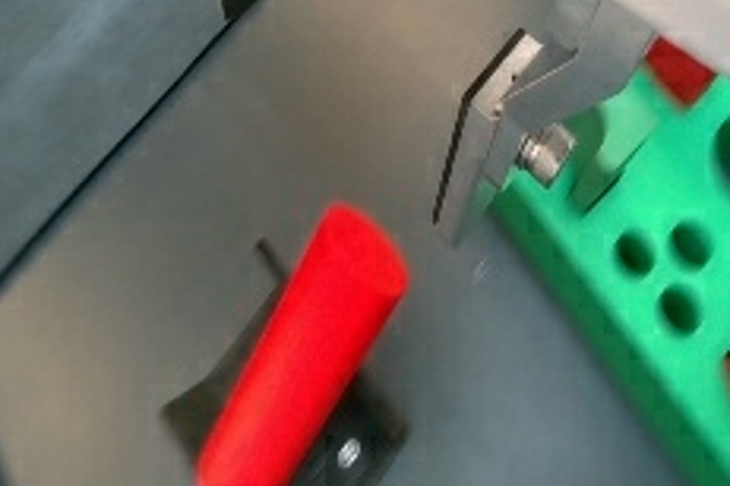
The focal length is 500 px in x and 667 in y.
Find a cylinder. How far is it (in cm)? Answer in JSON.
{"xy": [349, 279], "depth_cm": 23.0}
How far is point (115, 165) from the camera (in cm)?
42.0
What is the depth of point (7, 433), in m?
0.36
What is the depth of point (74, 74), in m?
0.40
